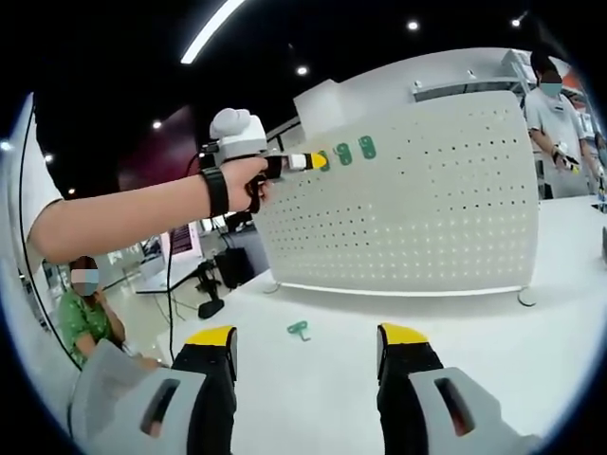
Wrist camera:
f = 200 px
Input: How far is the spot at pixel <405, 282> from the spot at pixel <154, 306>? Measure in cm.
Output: 385.1 cm
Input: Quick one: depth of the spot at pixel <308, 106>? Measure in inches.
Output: 101.3 in
